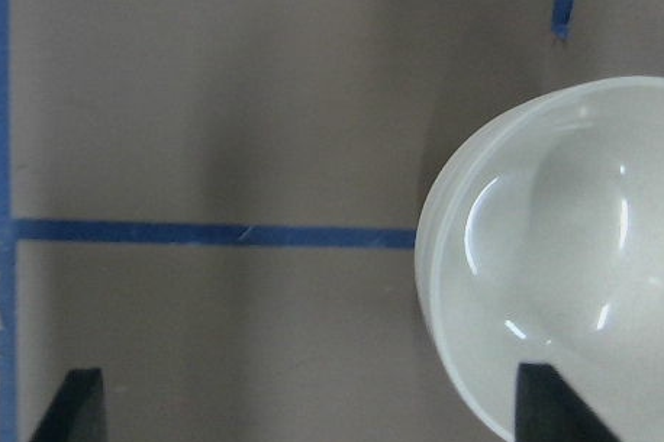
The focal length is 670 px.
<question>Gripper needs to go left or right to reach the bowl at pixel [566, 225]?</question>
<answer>Right, judging by the image.</answer>
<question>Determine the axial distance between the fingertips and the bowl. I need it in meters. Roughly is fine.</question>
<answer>Roughly 0.16 meters.</answer>
